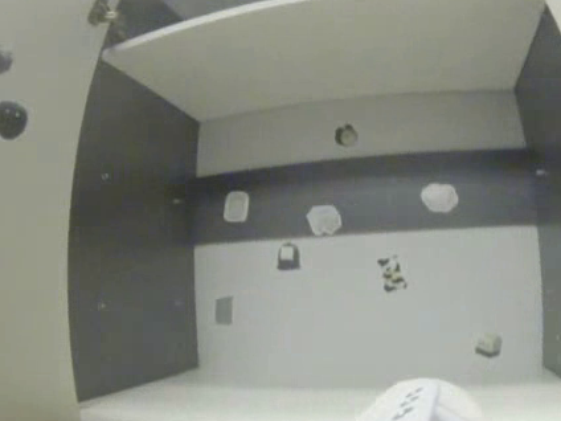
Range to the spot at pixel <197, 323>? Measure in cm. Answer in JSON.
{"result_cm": 61.3}

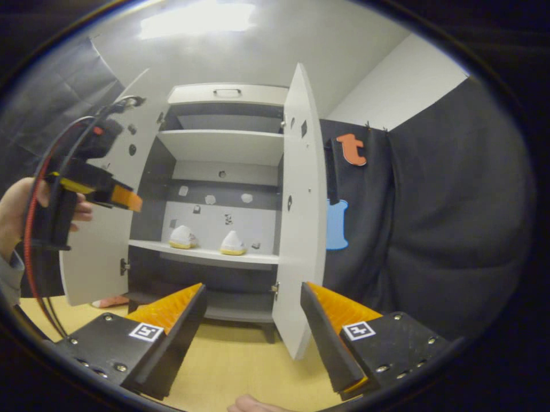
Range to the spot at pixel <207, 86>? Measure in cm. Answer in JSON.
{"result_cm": 58.4}

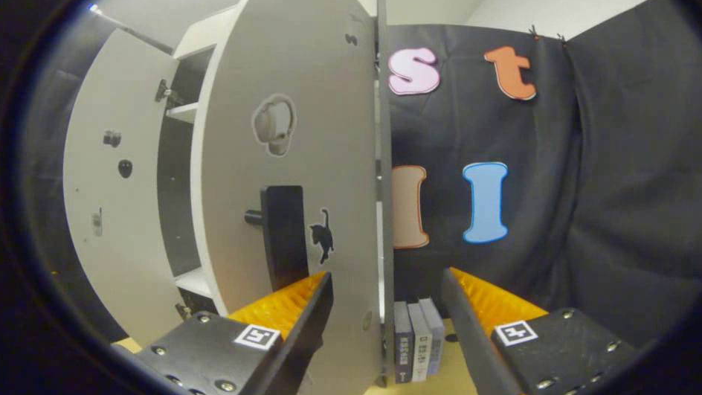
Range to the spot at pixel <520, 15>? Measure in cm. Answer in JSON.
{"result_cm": 75.7}

